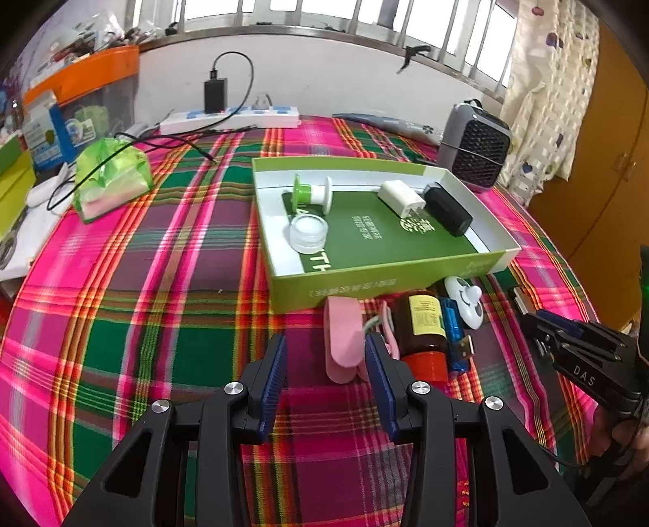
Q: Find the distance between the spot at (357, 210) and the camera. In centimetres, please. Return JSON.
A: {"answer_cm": 23.6}
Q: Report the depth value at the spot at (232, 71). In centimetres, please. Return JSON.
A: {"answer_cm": 43.5}
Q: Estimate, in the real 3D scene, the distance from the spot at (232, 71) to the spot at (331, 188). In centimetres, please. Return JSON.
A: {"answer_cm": 51.2}
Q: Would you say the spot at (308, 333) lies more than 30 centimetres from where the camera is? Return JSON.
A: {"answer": false}
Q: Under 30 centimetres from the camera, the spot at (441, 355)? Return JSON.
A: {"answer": true}
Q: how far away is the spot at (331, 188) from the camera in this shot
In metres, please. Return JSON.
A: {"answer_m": 0.196}
